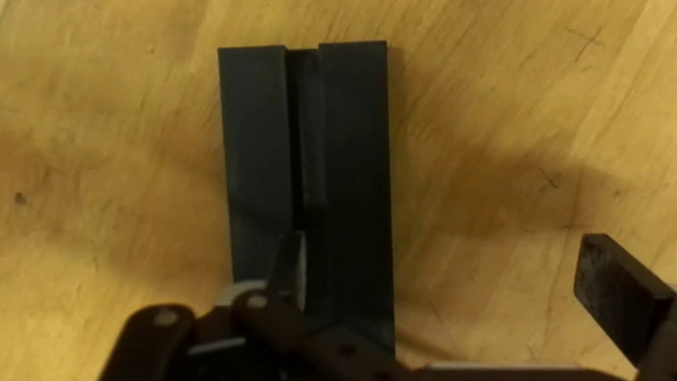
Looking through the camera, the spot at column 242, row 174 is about 19.7 centimetres away.
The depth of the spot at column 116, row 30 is 20.6 centimetres.
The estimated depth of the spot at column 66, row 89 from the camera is 21.1 centimetres.
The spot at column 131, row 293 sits 22.3 centimetres from the camera.
